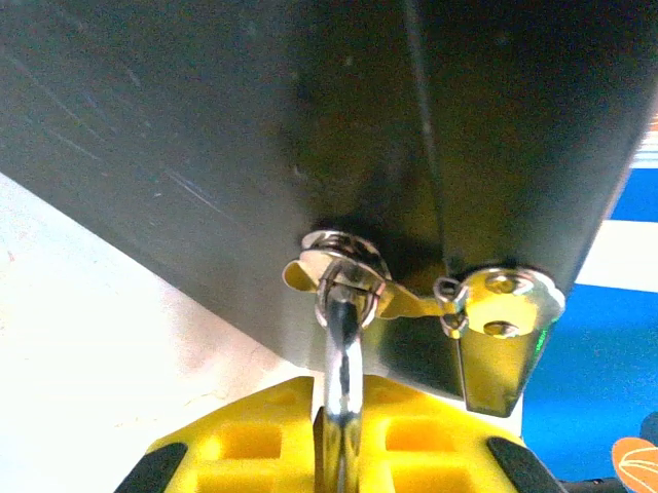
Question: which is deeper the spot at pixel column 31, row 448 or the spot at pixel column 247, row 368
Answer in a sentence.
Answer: Of the spot at pixel column 31, row 448 and the spot at pixel column 247, row 368, the one sitting further away is the spot at pixel column 247, row 368.

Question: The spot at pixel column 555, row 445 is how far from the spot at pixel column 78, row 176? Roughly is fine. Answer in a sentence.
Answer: The distance separating the spot at pixel column 78, row 176 and the spot at pixel column 555, row 445 is roughly 629 millimeters.

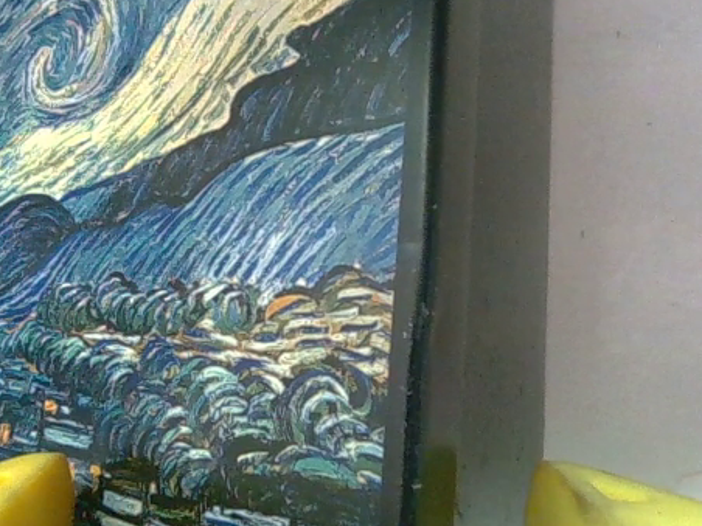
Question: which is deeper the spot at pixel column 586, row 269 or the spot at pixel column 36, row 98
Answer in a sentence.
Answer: Of the spot at pixel column 586, row 269 and the spot at pixel column 36, row 98, the one sitting further away is the spot at pixel column 586, row 269.

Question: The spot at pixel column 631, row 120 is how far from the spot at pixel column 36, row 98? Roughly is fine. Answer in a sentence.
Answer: The distance separating the spot at pixel column 36, row 98 and the spot at pixel column 631, row 120 is roughly 130 millimeters.

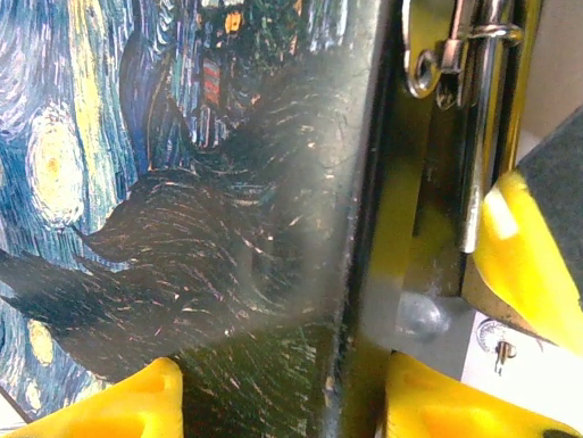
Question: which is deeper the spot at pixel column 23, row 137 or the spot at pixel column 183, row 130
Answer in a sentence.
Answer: Of the spot at pixel column 23, row 137 and the spot at pixel column 183, row 130, the one sitting further away is the spot at pixel column 23, row 137.

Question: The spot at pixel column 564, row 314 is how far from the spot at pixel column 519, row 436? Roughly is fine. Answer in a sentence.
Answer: The distance separating the spot at pixel column 519, row 436 and the spot at pixel column 564, row 314 is roughly 18 millimeters.

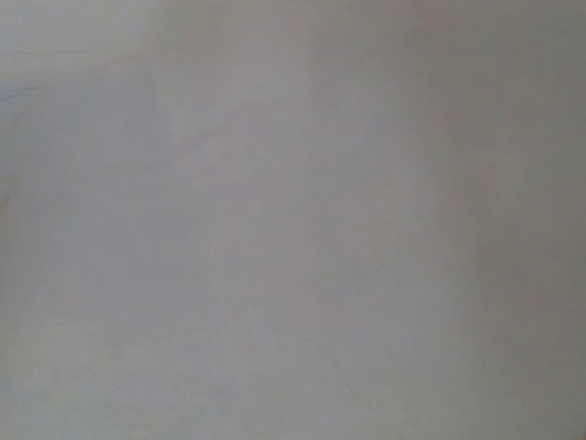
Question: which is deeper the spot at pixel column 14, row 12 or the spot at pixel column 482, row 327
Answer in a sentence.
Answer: Of the spot at pixel column 14, row 12 and the spot at pixel column 482, row 327, the one sitting further away is the spot at pixel column 14, row 12.

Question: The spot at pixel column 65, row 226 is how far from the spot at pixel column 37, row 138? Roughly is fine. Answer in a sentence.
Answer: The distance separating the spot at pixel column 37, row 138 and the spot at pixel column 65, row 226 is roughly 52 millimeters.

